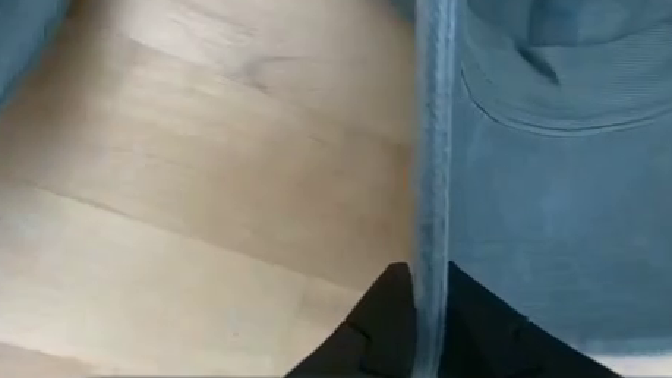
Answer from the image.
| the hat at [602, 153] camera distance (mm) | 138 |
| pixel [584, 279] camera distance (mm) | 144 |
| pixel [6, 241] camera distance (mm) | 140 |
